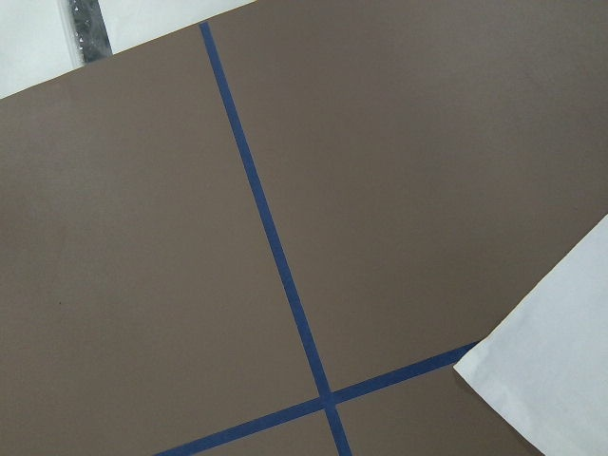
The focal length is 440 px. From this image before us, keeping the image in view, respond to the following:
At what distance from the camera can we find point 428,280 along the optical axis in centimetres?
38.0

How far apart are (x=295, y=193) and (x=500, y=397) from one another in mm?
242

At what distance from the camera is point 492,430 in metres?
0.348

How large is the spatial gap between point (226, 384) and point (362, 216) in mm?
188

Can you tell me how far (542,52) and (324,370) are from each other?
1.170ft

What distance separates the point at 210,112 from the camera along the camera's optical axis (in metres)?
0.441

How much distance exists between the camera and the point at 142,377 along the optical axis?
387mm

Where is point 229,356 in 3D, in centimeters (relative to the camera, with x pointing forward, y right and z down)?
(38.3, -6.5, 10.9)

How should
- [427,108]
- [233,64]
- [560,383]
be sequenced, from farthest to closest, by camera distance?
[233,64] → [427,108] → [560,383]

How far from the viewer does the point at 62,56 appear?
1.956 feet

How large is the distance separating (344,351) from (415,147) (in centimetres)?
19.5

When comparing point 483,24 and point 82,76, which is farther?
point 82,76

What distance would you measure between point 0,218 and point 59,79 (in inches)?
6.25

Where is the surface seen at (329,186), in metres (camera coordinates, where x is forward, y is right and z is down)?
(0.409, 0.023, -0.041)

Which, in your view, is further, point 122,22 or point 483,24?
point 122,22

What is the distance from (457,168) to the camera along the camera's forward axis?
400 mm

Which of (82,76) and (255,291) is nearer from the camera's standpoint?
(255,291)

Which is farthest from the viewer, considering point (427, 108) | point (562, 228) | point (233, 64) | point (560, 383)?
point (233, 64)

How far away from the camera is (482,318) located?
0.368 metres

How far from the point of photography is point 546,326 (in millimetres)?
361

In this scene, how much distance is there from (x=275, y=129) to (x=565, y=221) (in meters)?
0.273

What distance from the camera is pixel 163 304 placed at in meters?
0.400

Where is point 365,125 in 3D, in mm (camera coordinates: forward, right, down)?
(419, 58, -99)
